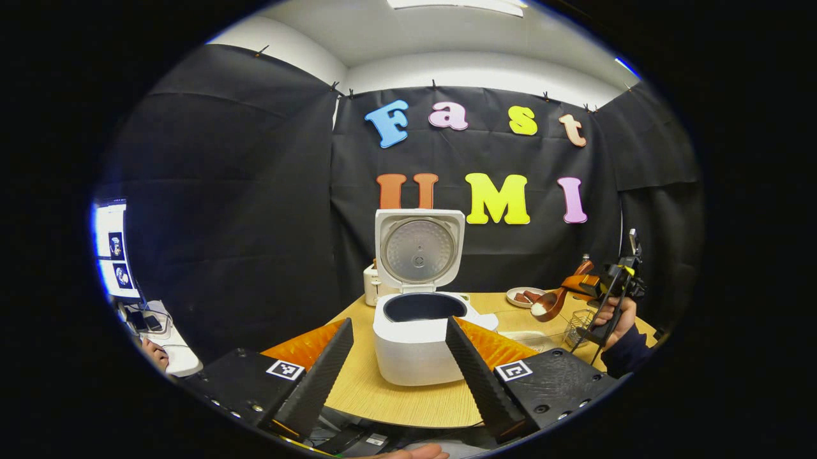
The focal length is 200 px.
the lid at (418, 233) distance from viewpoint: 19.3in
object width the lid at (418, 233): 8.5in
